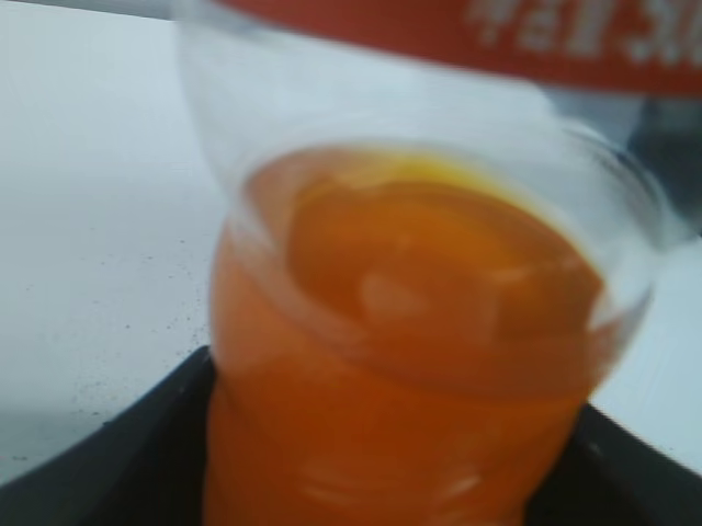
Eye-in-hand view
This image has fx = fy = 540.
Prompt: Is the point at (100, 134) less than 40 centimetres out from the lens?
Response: yes

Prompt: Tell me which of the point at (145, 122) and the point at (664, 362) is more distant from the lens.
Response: the point at (145, 122)

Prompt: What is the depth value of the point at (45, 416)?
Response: 13.9 centimetres

